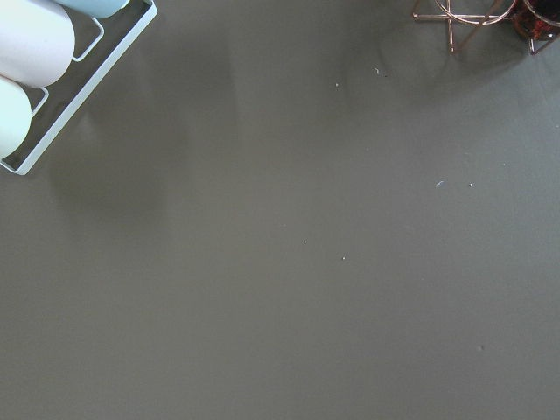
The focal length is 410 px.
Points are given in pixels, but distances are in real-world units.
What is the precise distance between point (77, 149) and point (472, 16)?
44.4 cm

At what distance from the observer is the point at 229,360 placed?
0.39m

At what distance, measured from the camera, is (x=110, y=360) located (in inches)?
15.38

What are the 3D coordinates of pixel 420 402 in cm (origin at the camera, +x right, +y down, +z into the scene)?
(13.5, 18.4, 39.2)

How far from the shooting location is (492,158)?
42.4 centimetres

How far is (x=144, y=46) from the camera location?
1.416ft

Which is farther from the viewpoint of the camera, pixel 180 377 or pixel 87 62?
pixel 87 62

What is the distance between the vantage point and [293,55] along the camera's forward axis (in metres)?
0.43

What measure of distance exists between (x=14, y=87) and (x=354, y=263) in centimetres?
33.6

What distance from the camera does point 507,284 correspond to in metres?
0.41

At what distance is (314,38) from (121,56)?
0.21 metres

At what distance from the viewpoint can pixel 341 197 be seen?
0.42 meters

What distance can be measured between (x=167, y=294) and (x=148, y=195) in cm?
10.1

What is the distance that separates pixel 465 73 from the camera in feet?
1.43

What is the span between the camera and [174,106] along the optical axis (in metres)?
0.42

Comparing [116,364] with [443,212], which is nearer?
[116,364]

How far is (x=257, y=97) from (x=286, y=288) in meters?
0.20

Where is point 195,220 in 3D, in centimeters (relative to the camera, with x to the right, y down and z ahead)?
(-8.5, 0.9, 41.0)

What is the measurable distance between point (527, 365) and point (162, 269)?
371mm

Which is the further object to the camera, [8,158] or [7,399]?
[8,158]

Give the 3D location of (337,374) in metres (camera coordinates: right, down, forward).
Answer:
(0.055, 0.157, 0.394)
